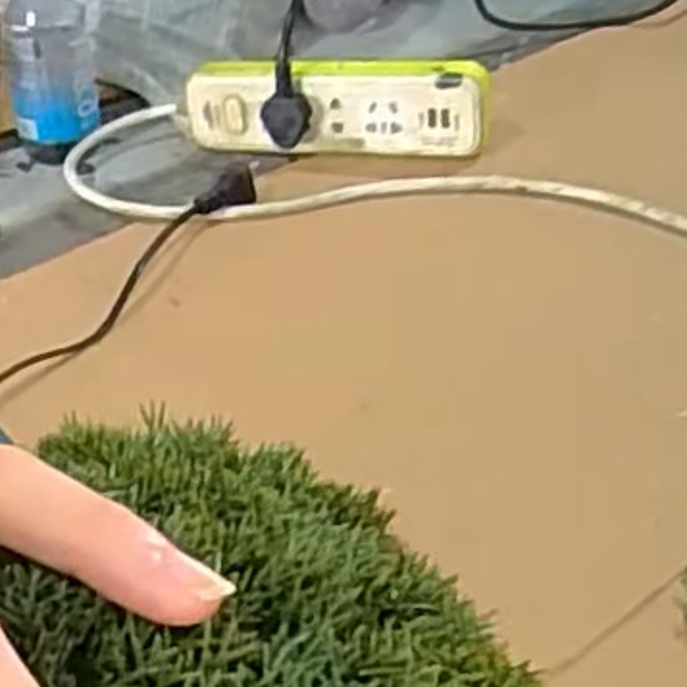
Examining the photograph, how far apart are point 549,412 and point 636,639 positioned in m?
0.148

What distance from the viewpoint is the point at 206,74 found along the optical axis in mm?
810

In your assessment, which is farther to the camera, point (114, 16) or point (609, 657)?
point (114, 16)

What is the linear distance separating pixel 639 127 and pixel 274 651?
0.713 metres

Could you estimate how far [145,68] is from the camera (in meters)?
0.877

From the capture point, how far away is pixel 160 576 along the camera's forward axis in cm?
17.8

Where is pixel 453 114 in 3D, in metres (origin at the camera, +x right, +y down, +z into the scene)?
(0.069, -0.147, 0.770)

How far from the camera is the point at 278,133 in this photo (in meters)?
0.816

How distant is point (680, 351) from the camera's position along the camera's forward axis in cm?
61.4

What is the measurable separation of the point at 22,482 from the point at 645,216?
0.584 meters

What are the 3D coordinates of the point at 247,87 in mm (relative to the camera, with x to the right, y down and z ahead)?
(-66, -174, 803)

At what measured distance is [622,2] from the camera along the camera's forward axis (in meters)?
1.017

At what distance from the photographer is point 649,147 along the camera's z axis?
0.812m

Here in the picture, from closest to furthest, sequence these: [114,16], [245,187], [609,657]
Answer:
[609,657] < [245,187] < [114,16]

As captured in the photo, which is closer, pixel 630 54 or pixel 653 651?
pixel 653 651

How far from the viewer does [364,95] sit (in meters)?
0.778

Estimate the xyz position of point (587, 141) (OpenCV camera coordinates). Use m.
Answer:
(0.161, -0.135, 0.816)

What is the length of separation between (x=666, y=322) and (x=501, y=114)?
0.840ft

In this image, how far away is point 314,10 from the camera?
1051 millimetres

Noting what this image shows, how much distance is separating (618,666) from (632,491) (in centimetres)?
9.8

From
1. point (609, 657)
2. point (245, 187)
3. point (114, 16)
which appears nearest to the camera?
point (609, 657)

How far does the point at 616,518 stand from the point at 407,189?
0.996 feet
